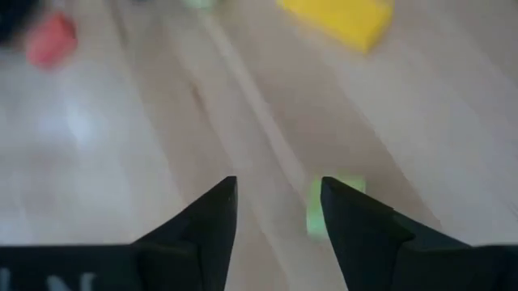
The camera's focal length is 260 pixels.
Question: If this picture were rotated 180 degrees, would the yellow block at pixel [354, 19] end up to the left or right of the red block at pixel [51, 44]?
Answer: left

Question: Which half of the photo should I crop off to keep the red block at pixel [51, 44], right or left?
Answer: right

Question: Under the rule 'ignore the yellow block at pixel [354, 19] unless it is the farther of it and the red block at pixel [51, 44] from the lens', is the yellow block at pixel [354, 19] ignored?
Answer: yes

